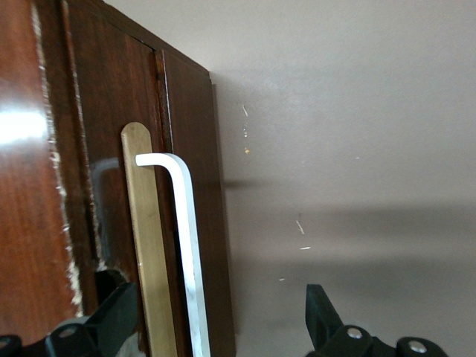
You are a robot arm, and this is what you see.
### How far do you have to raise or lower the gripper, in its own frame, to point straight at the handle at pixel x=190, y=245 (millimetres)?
Up by 21 millimetres.

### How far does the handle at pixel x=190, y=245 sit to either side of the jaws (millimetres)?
Left by 21 millimetres.

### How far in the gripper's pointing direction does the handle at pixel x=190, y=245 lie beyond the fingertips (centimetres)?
1.6 centimetres.

